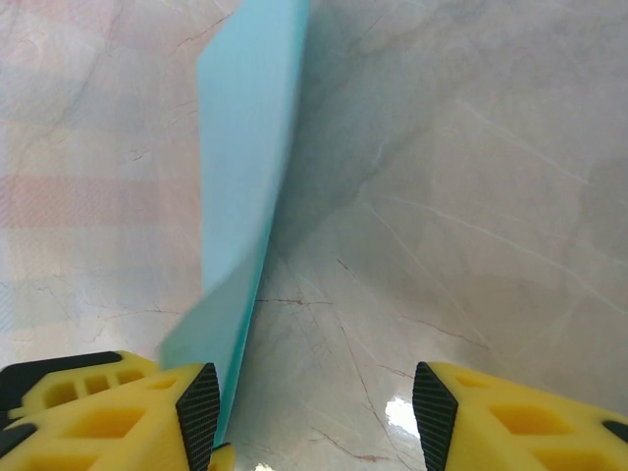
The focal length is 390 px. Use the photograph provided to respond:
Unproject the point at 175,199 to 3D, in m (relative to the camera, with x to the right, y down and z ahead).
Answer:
(-0.063, -0.018, 0.181)

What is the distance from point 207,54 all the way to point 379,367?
13.9 centimetres

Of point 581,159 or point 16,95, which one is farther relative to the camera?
point 16,95

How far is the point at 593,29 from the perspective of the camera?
79mm

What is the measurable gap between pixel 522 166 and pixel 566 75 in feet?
0.068

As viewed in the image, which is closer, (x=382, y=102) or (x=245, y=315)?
(x=382, y=102)

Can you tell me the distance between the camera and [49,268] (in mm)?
297

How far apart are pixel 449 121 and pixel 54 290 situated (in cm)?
31.1

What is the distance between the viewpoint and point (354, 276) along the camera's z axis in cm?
12.0

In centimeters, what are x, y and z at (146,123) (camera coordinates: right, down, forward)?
(-8.2, -5.7, 19.4)

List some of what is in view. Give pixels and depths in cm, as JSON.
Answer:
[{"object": "paper", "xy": [245, 147], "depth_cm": 14.8}]

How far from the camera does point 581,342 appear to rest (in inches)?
3.29

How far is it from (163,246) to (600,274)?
17.2cm

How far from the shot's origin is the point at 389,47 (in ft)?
0.356

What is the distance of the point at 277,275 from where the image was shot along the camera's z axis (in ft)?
0.463

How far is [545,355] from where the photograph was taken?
0.289 ft

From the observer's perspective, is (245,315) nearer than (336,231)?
No

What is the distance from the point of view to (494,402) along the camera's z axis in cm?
6.8
